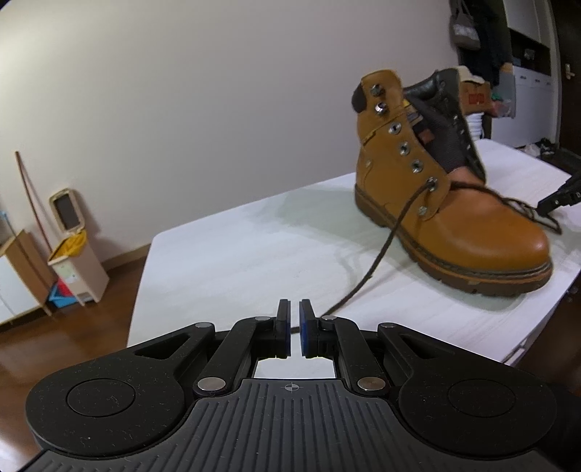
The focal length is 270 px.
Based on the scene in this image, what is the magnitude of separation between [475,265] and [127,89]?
1.62m

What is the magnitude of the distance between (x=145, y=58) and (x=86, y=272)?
1.28 metres

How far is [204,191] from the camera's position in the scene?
5.286 ft

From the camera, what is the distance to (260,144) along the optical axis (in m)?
1.57

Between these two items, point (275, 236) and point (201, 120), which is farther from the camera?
point (201, 120)

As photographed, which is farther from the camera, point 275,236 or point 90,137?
point 90,137

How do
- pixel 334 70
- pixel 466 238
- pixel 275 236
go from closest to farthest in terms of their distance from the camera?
pixel 466 238 → pixel 275 236 → pixel 334 70

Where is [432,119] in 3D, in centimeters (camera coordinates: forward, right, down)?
(24.5, 15.4, -12.8)

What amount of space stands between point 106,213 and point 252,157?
3.256 feet

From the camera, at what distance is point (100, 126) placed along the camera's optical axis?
3.854 feet

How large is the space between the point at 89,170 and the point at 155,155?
0.43 metres

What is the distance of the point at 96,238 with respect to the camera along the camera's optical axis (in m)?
1.50

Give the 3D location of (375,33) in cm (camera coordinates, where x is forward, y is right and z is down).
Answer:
(135.4, 57.0, -135.2)

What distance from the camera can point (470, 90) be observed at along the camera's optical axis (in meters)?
1.46

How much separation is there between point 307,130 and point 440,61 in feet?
4.27

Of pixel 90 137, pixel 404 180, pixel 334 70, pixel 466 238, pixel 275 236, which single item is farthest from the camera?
pixel 334 70

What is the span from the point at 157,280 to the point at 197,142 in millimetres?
1313

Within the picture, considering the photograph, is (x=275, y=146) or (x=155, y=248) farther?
(x=275, y=146)

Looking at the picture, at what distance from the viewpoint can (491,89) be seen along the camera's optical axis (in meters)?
1.60

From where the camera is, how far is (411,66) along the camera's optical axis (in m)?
1.55

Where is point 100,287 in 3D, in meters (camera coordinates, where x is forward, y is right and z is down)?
(1.460, -1.216, 0.313)

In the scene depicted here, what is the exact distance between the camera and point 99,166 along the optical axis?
4.224 feet

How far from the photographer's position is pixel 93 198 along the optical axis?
1.37 metres
